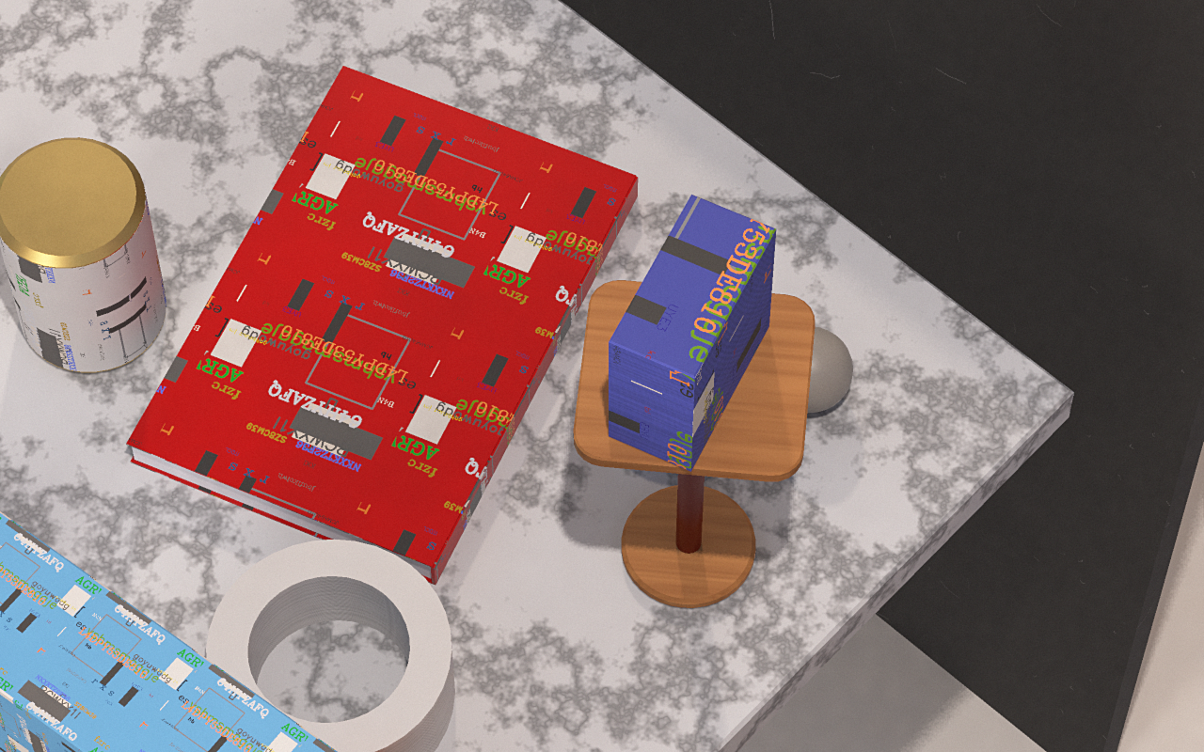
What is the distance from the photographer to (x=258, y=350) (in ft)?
6.338

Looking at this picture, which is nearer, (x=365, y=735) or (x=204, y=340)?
(x=365, y=735)

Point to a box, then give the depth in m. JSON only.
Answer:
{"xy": [690, 332], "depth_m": 1.660}

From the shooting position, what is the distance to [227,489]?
1905 mm

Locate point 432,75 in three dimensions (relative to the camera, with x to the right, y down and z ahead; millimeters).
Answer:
(-89, -157, 2036)

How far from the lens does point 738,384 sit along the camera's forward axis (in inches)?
68.73

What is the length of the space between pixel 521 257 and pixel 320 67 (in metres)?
0.168

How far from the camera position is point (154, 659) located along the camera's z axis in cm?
155.7

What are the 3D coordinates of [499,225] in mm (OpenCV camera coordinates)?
(-52, -76, 1967)

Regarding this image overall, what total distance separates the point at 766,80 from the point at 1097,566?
1.216 ft

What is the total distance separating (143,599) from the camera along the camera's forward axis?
1.886m

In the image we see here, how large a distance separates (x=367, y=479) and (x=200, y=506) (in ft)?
0.279

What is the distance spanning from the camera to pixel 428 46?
2045mm

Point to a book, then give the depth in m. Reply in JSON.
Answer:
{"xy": [385, 321], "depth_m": 1.940}

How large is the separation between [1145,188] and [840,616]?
29.8cm

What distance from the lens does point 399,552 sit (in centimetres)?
187.7

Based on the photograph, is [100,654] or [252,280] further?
[252,280]

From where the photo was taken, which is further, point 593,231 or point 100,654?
point 593,231

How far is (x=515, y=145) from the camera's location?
1991 millimetres
